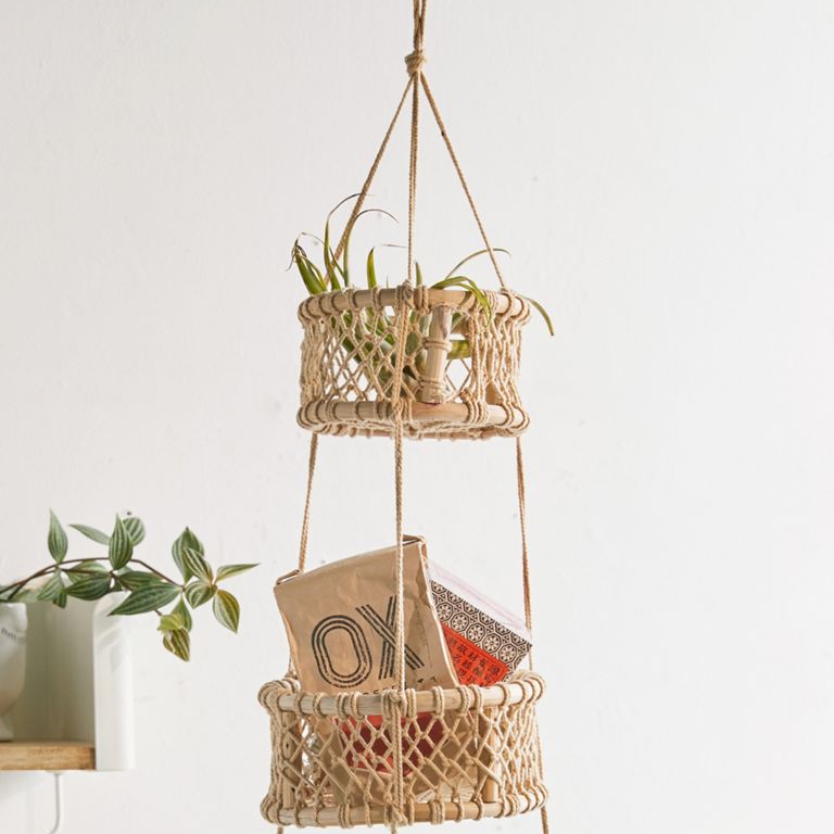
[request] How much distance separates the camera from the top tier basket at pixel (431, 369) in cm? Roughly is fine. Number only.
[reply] 181
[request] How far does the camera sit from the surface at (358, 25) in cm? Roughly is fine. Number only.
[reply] 231
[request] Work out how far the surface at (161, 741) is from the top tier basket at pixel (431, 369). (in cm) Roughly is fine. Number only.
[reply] 57
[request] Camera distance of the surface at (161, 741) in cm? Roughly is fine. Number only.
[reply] 227
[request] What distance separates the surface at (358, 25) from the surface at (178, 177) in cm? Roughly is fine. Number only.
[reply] 21
